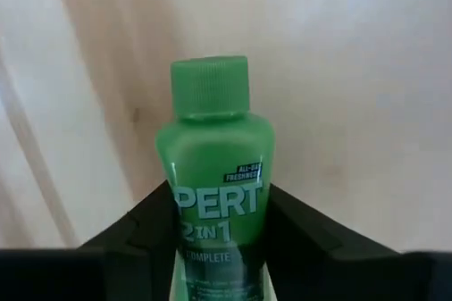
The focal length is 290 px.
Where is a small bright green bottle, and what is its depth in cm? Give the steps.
Pixel: (212, 149)
Opposite edges: (167, 178), (270, 178)
Size in the image = 270 - 167 = 103 px
True size ≈ 2.9 cm
Depth = focal length · true size / size in the image = 290 · 2.9 / 103 = 8.2 cm
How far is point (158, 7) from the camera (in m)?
0.10
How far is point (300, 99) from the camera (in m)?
0.10
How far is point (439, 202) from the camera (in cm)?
10.7
